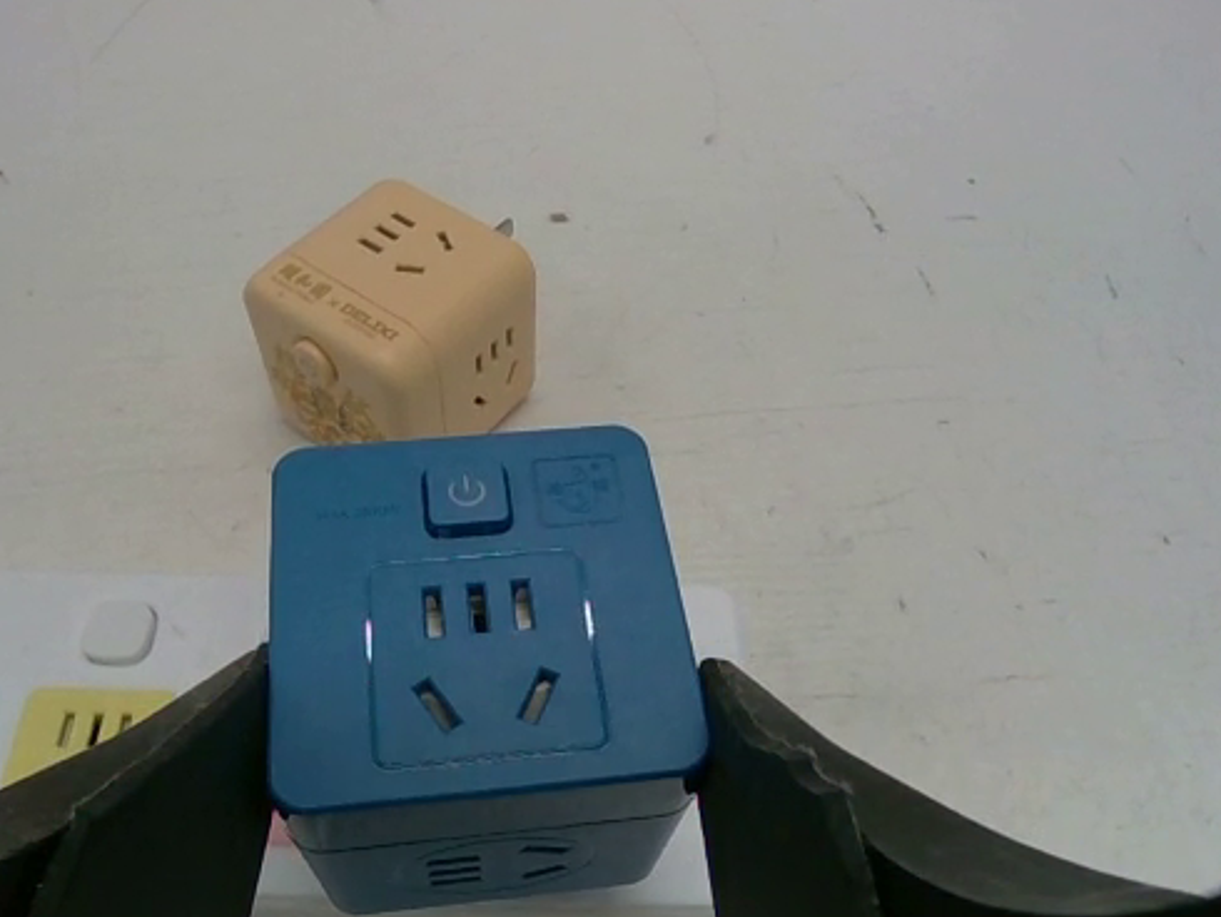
- Gust hitting the tan cube plug at (394,322) on its centre-facing side: would it move right or left in the photo?
- left
- If a marble started at the tan cube plug at (394,322) and rolled straight toward the right edge of the photo, would it cross the photo's centre line?
- yes
- If two balls were rolled at equal speed straight from the camera, one to the blue cube plug at (489,728) and one to the tan cube plug at (394,322), which object would be hit first, the blue cube plug at (489,728) or the tan cube plug at (394,322)?
- the blue cube plug
